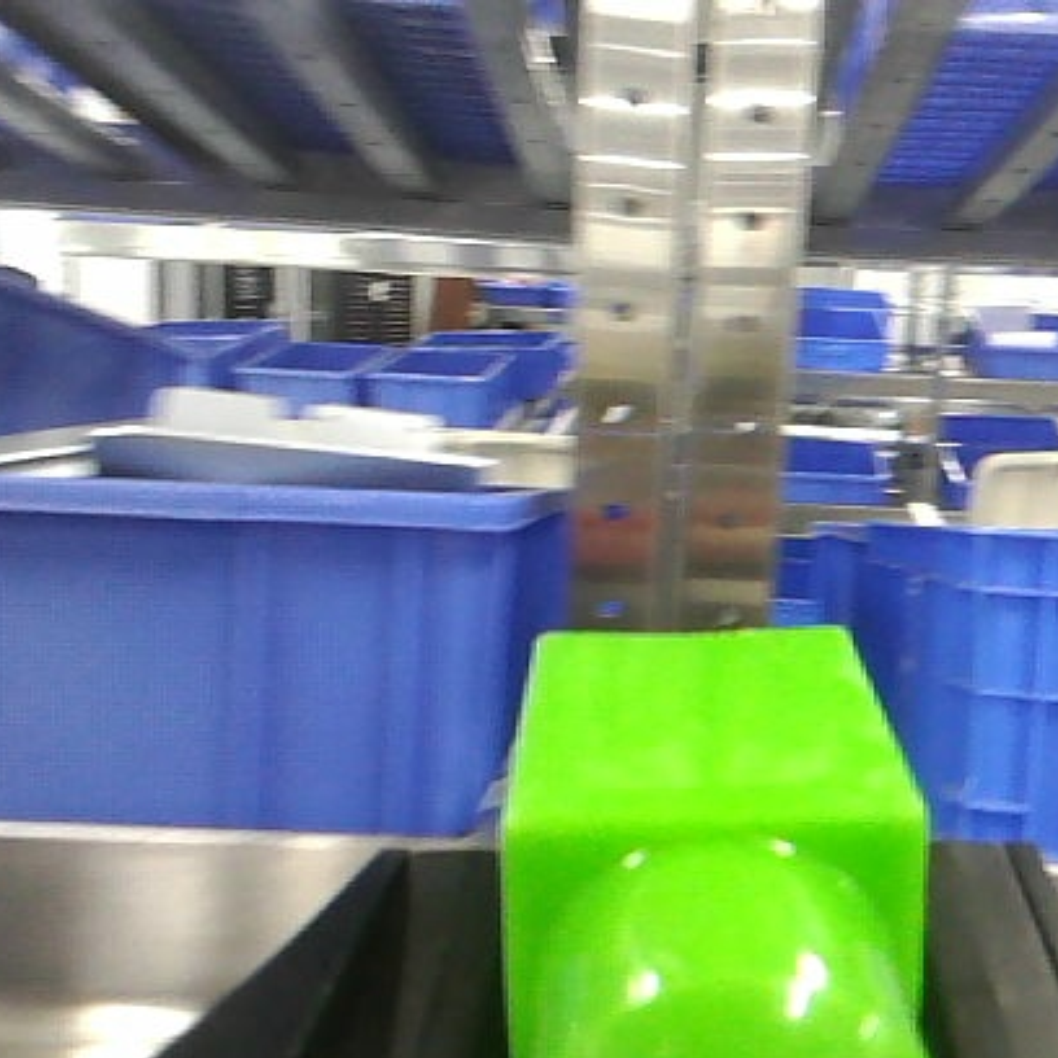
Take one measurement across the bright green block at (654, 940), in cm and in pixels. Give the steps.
Actual span ≈ 2.9 cm
Edges: (506, 945), (921, 933)
Span in the image = sqrt((921 - 506)^2 + (945 - 933)^2) = 415 px
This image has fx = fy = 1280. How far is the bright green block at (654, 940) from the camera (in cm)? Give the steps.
Depth = focal length * actual span / span in the image = 1280 * 2.9 / 415 = 8.9 cm
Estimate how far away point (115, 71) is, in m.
0.924
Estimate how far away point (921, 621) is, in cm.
68.4
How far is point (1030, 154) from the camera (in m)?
1.034
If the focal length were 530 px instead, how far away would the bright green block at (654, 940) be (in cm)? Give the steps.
Depth = focal length * actual span / span in the image = 530 * 2.9 / 415 = 3.7 cm
